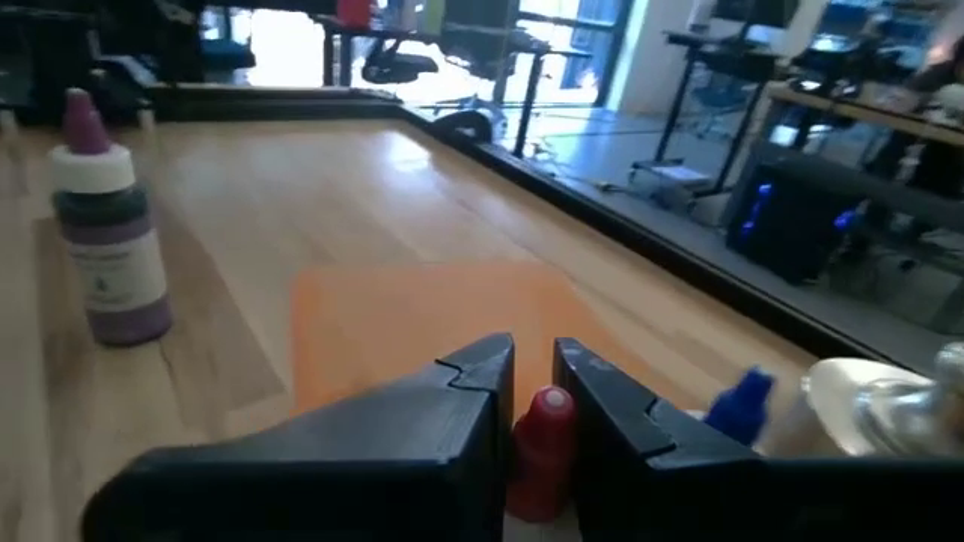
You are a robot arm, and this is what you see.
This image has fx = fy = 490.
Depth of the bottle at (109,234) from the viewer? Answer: 21.8cm
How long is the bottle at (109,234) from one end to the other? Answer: 11.9cm
